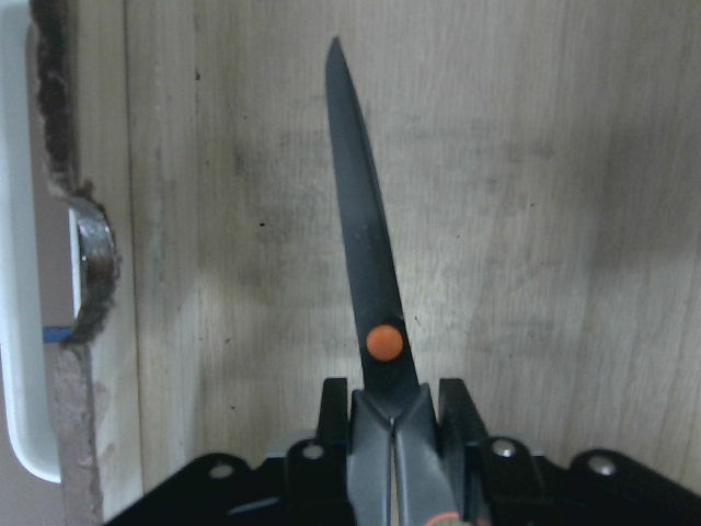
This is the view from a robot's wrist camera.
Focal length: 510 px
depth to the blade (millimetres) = 139
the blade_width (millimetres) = 12
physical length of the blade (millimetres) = 105
